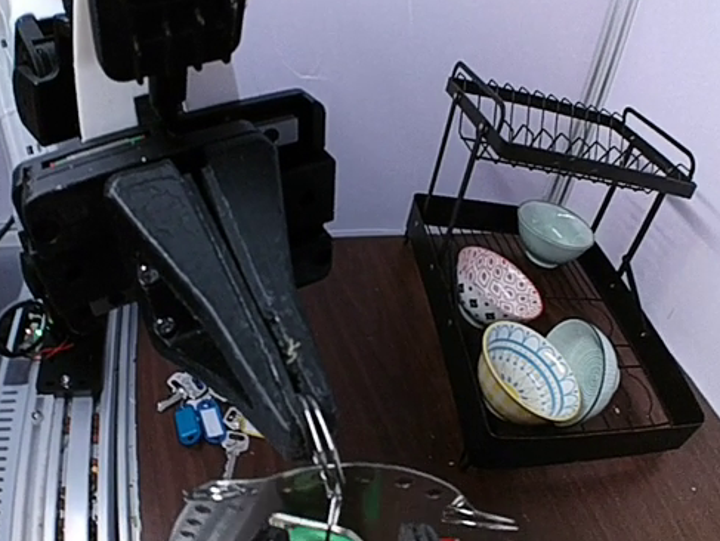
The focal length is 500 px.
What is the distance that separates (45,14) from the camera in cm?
22.4

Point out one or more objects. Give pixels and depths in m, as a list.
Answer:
- tabletop (374, 327): 0.582 m
- black dish rack (562, 133): 0.744 m

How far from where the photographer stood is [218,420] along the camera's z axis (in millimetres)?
437

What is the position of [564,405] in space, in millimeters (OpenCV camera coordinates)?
(205, 134, 463)

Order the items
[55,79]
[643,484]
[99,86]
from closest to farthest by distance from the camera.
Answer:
[99,86] → [55,79] → [643,484]

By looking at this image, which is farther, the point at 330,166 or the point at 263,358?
the point at 330,166

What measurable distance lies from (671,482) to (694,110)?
0.498 metres

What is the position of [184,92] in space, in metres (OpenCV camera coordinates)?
(-0.053, -0.054, 0.139)

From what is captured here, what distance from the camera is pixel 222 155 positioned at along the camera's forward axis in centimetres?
12.6

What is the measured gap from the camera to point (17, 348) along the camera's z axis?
453 millimetres

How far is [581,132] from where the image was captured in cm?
74.6

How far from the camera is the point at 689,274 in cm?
61.7

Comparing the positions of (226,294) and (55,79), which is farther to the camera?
(55,79)

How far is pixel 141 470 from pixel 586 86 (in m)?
0.838

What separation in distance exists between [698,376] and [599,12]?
57.4cm

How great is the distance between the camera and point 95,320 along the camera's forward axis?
0.507ft

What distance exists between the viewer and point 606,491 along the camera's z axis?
1.458 ft

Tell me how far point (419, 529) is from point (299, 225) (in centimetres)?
11.6
